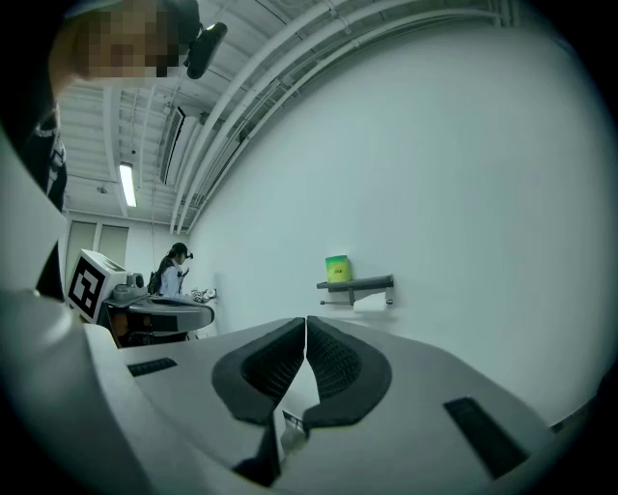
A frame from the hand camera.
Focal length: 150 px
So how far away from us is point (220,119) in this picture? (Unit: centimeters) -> Around 117.8 cm.
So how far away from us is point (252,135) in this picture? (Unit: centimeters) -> Around 128.2 cm.
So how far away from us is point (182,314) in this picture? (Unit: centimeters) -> Around 13.3 cm.
